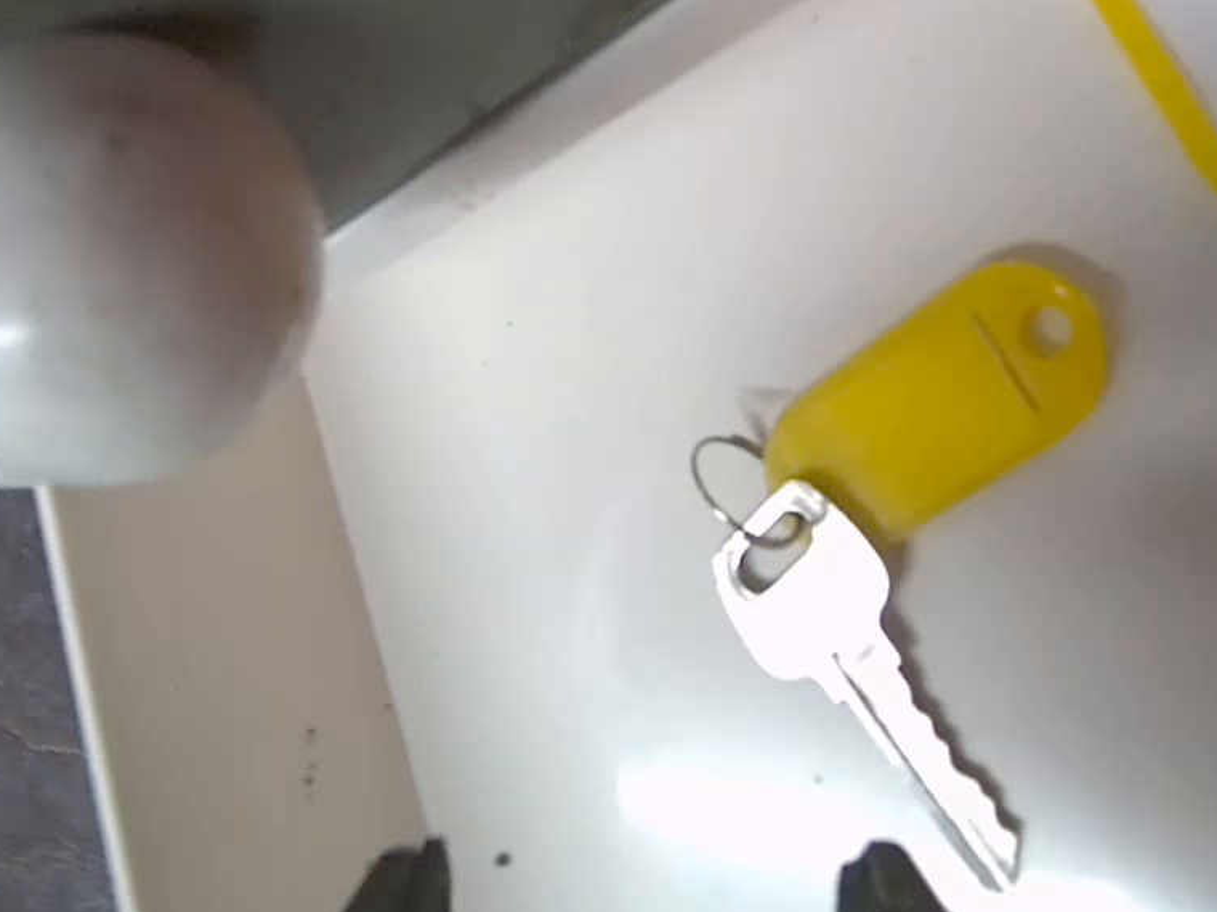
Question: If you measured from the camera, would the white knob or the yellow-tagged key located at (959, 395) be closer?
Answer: The white knob

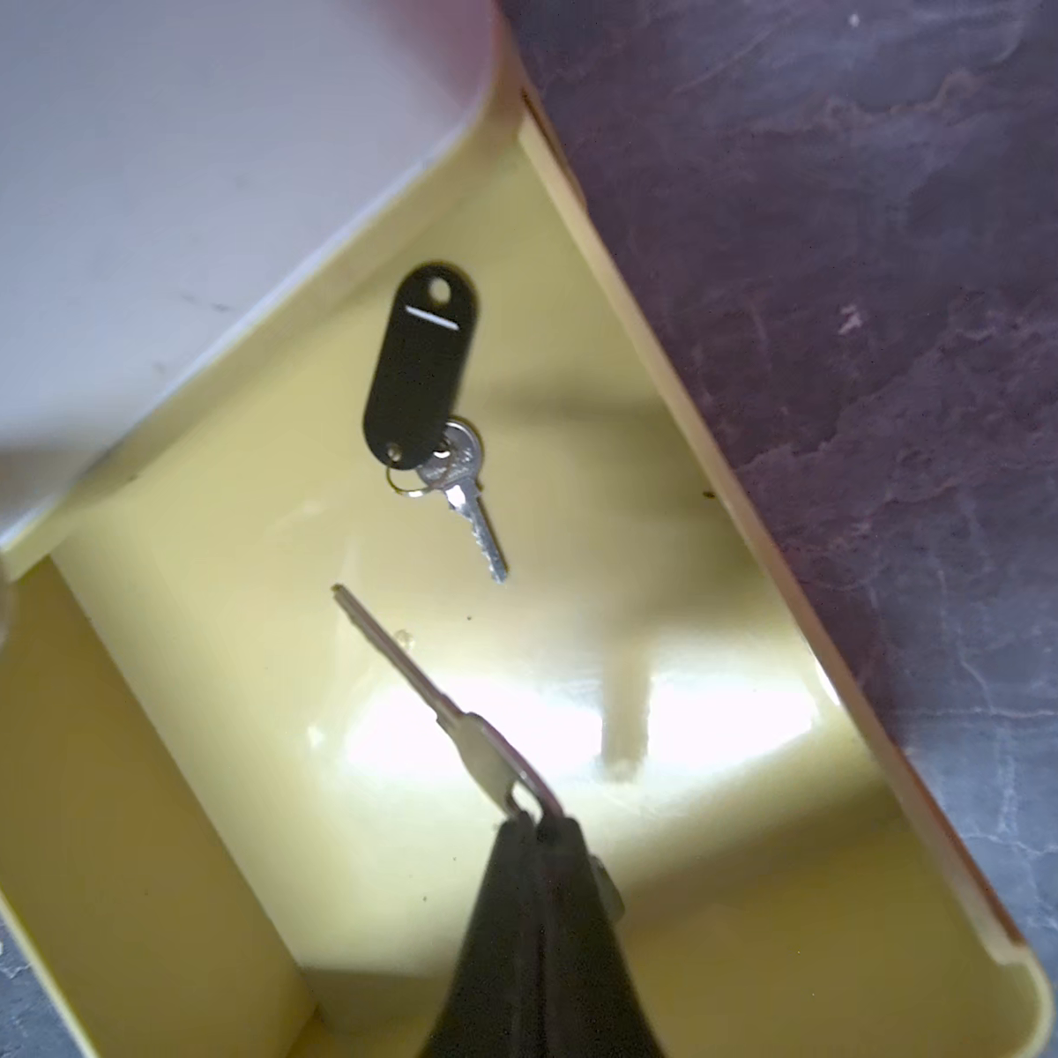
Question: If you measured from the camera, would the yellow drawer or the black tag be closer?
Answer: The black tag

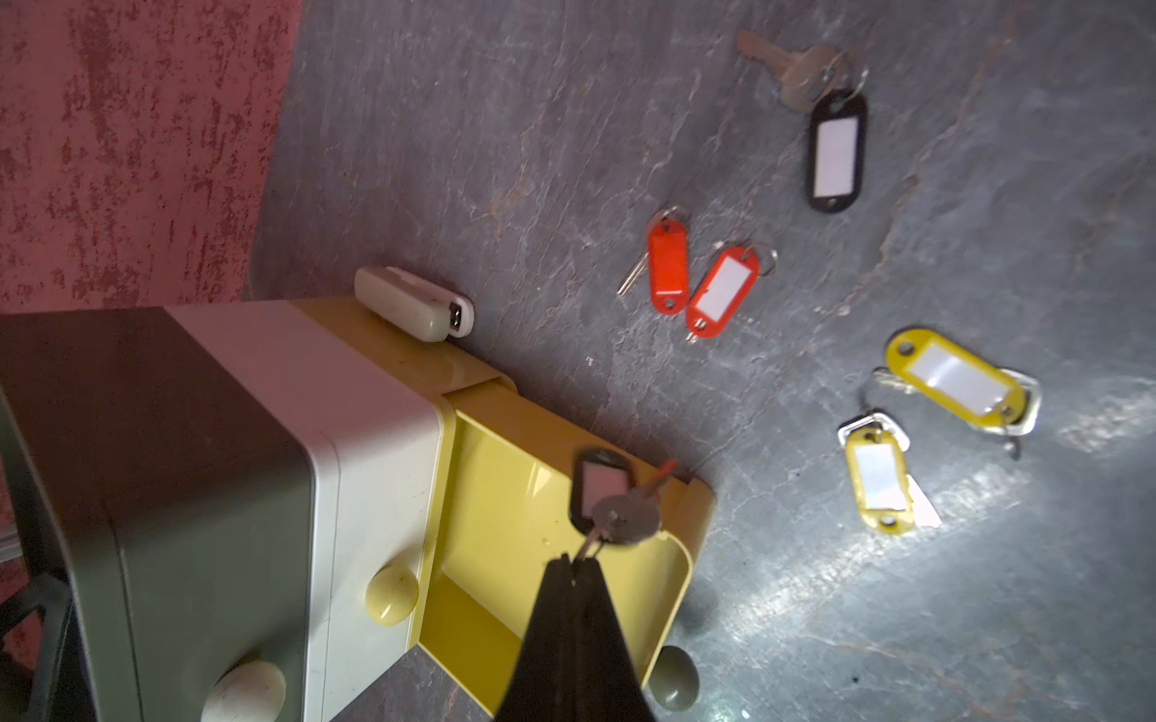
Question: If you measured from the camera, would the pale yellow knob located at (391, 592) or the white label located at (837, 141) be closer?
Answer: The white label

